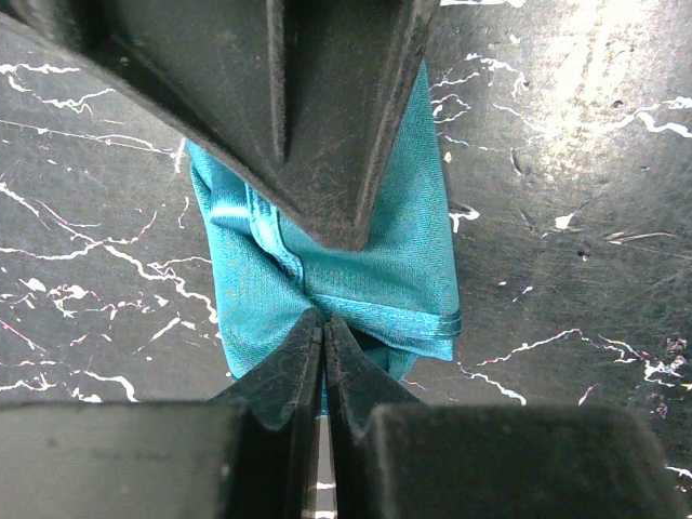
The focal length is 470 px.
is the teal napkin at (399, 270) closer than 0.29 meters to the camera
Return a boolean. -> True
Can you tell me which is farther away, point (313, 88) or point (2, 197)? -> Point (2, 197).
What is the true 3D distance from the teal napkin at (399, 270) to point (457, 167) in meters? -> Roughly 0.042 meters.
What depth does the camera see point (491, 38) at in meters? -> Roughly 0.145 meters.
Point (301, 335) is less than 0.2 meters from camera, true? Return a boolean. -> True
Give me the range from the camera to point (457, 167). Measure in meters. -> Roughly 0.157 meters.
